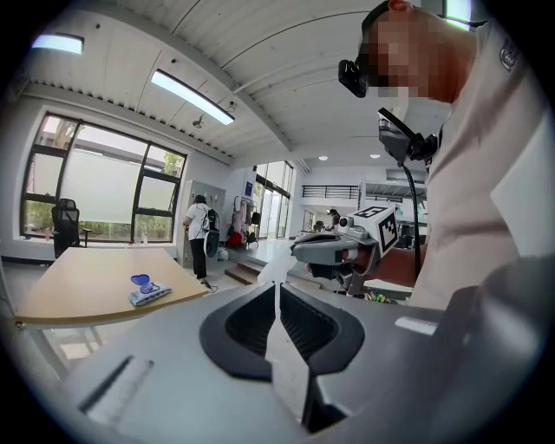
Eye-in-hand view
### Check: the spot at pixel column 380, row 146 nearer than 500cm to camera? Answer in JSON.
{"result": true}

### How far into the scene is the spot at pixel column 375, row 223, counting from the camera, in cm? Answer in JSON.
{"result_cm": 17.1}

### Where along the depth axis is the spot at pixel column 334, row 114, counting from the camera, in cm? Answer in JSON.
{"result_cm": 166.8}

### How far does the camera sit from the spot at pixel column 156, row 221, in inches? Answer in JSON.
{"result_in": 98.5}

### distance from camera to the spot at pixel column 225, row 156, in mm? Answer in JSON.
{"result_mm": 3538}

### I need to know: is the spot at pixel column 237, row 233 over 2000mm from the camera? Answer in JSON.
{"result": true}

